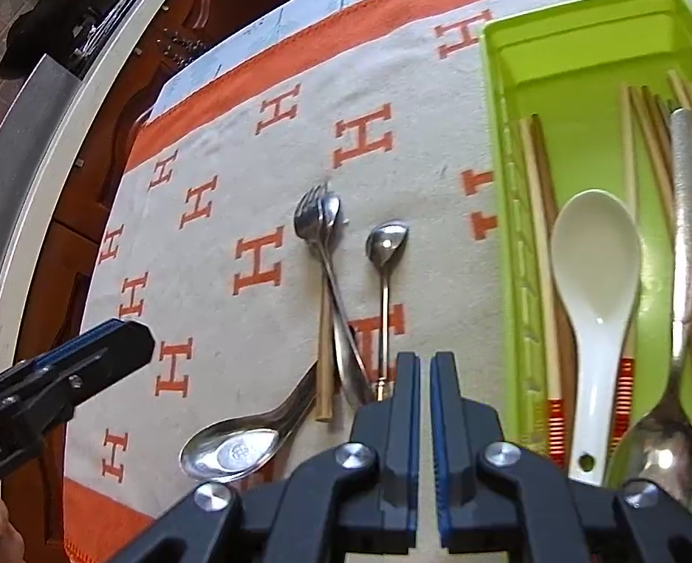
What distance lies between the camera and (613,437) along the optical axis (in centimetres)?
14.6

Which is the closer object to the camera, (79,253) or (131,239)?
(131,239)

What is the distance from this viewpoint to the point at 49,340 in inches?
19.91

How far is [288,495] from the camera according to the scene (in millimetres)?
72

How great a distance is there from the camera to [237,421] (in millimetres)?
259

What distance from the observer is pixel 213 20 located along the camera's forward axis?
816 millimetres

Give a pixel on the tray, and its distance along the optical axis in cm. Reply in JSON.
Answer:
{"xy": [576, 15], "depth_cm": 18.9}

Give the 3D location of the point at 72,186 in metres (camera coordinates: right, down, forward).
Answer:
(-0.399, -0.124, 0.555)

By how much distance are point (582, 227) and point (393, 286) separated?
0.346ft

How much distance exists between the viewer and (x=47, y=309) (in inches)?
20.07

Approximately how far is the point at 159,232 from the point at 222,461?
0.250 m

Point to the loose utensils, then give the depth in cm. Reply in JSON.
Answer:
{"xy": [316, 211], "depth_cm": 27.4}

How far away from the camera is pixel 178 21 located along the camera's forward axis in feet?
2.405

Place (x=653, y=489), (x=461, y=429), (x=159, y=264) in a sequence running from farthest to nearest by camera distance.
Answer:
(x=159, y=264), (x=461, y=429), (x=653, y=489)

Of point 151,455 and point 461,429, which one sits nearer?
point 461,429

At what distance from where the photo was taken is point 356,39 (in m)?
0.354

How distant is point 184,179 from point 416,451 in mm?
407

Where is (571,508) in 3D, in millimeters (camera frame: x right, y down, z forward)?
(36, 39, 62)

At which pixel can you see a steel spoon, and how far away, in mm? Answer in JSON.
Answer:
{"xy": [679, 247], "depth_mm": 153}

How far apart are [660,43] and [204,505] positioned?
0.944 feet

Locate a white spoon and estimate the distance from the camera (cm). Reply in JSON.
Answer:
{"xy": [597, 271], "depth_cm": 16.6}
